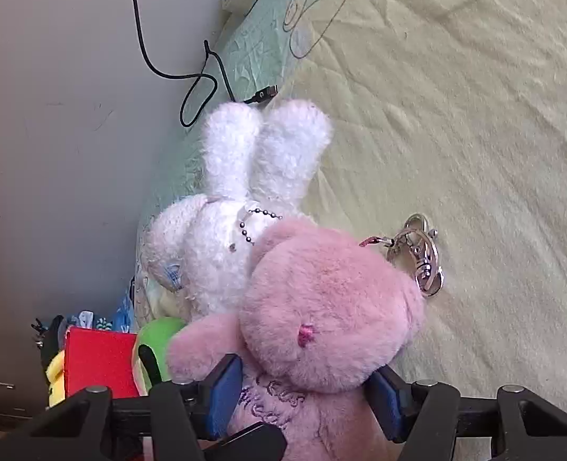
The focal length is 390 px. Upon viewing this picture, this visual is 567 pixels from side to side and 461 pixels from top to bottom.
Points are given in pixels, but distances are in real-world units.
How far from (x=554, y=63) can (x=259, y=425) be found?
0.17 metres

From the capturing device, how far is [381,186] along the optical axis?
0.611 ft

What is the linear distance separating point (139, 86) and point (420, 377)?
608 mm

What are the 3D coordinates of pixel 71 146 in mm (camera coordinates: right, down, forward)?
(-392, -162, 648)

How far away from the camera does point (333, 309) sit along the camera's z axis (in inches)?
4.63

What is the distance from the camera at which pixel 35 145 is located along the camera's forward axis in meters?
0.62

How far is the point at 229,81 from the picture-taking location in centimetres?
43.6

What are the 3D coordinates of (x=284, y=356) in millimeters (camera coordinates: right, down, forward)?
(0, 39, 118)

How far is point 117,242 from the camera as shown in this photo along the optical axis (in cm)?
89.4

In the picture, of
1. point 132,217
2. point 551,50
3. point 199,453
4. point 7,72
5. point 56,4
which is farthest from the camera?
point 132,217

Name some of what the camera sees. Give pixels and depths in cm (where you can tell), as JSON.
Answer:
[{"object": "pink plush bear", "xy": [330, 326], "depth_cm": 11.6}, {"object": "metal keyring", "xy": [422, 255]}, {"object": "yellow-green bedsheet", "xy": [541, 163], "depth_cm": 11.4}, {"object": "white plush rabbit", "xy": [240, 221], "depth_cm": 17.2}]

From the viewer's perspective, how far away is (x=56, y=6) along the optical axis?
17.15 inches

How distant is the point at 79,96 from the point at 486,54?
62.6cm

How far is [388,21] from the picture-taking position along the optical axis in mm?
201

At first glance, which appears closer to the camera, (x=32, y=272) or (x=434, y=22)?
(x=434, y=22)

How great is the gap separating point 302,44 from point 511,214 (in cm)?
23.0

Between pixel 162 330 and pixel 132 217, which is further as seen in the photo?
pixel 132 217

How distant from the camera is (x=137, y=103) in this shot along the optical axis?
0.61 metres
